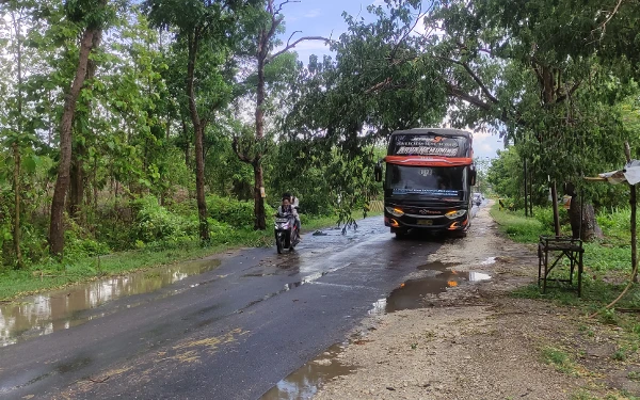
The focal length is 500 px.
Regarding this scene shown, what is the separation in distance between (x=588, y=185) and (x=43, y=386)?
10.8 metres

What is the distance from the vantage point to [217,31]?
47.8 ft

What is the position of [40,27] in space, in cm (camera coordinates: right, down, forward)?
(-805, -497, 1443)

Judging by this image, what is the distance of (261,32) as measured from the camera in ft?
59.5

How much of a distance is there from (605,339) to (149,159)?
1754 cm

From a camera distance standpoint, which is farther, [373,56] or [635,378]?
[373,56]

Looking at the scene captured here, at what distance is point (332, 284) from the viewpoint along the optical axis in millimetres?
9500

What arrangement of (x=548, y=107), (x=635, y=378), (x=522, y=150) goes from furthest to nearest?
1. (x=548, y=107)
2. (x=522, y=150)
3. (x=635, y=378)

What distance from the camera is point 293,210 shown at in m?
14.4

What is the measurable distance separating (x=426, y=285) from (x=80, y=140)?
1116 centimetres

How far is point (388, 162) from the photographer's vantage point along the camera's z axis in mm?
16297

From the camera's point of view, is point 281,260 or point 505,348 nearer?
point 505,348

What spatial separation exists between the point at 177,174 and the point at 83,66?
35.3 ft

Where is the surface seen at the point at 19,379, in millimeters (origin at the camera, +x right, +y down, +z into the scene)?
(-2897, 1729, 4844)

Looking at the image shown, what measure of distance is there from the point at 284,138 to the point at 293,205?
7.14 feet

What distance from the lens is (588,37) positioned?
8312 mm

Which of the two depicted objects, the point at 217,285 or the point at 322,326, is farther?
the point at 217,285

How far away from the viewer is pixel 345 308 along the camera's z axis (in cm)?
761

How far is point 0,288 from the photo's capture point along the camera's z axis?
9.19 metres

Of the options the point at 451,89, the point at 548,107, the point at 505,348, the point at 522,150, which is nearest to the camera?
the point at 505,348

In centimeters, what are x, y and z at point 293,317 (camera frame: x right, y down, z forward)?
(-37, 165, 707)

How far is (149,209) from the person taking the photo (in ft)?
58.8

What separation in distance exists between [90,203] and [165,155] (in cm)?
401
